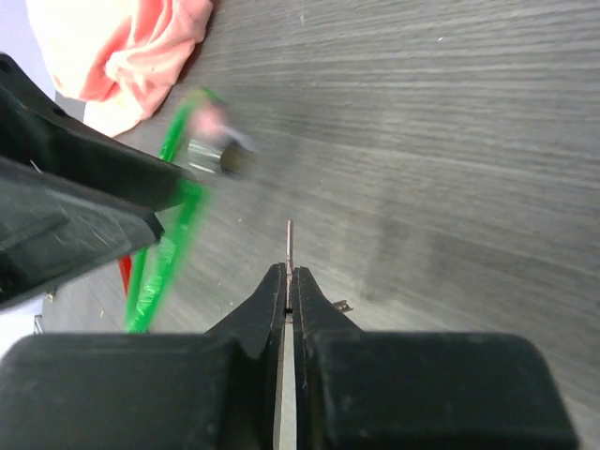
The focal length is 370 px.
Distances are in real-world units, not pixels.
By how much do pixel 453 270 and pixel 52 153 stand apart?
0.195 metres

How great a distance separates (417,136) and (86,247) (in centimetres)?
15.1

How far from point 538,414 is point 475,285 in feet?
0.433

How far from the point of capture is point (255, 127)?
256 millimetres

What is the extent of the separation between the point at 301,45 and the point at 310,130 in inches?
2.15

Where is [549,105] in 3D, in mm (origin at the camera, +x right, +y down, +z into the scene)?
(92, -45, 131)

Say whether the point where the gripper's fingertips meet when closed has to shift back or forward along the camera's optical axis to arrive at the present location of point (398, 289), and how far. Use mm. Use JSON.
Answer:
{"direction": "forward", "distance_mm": 26}

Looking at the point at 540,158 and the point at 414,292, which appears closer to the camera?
the point at 540,158

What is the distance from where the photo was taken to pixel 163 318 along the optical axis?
36.4cm

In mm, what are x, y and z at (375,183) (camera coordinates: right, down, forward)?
(40, -23, 185)

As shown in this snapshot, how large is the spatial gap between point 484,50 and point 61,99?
76.6cm

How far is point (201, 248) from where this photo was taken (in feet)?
1.021

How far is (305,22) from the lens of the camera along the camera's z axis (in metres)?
0.221

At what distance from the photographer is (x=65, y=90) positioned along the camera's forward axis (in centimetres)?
40.3

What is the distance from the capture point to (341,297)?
0.659 feet

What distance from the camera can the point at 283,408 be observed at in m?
0.236

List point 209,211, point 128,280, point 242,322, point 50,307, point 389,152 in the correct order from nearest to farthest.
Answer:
1. point 242,322
2. point 389,152
3. point 209,211
4. point 128,280
5. point 50,307

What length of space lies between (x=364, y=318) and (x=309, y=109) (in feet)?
0.405

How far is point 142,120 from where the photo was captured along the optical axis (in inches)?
15.91

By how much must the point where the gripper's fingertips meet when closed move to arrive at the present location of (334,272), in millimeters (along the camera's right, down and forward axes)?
(24, 6, 56)

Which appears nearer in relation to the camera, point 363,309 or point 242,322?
point 242,322

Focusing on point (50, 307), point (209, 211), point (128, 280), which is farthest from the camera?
point (50, 307)

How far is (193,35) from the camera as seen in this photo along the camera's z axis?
0.976 ft

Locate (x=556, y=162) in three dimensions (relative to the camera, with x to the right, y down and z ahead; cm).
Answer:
(9.3, -2.4, 13.0)

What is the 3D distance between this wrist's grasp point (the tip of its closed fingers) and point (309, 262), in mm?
70

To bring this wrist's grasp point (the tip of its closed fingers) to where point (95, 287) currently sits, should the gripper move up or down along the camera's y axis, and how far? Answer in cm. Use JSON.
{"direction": "down", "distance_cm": 6.7}
